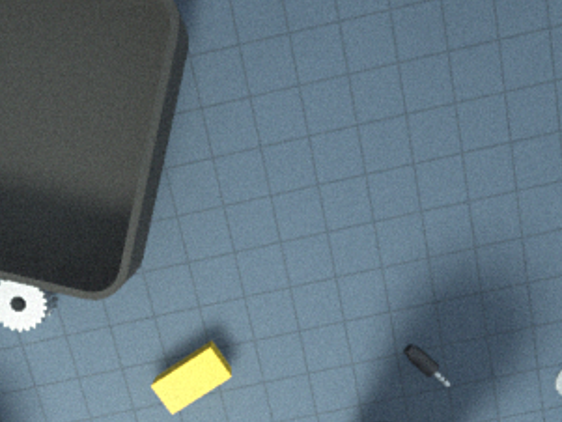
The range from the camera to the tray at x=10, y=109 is 12.4 in.
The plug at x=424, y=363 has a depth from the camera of 13.1 in.
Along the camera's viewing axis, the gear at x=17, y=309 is 12.2 in out.
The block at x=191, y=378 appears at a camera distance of 12.6 in.
